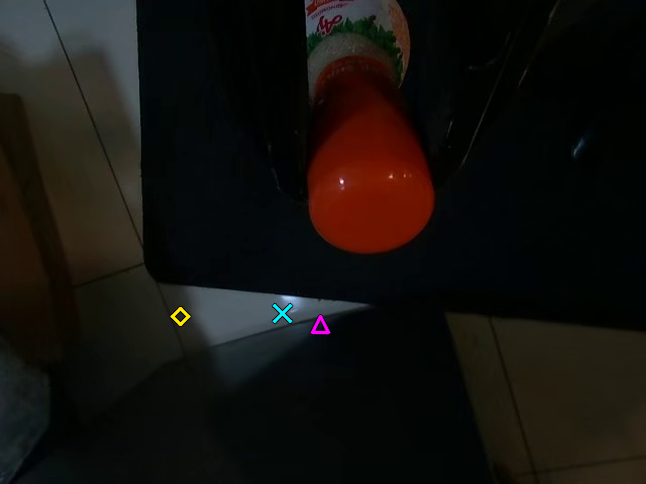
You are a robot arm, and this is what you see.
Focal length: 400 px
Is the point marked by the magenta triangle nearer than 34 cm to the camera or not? No
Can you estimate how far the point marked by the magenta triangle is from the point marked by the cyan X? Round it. 8 cm
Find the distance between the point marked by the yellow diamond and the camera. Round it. 80 cm
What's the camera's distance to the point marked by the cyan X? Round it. 75 cm
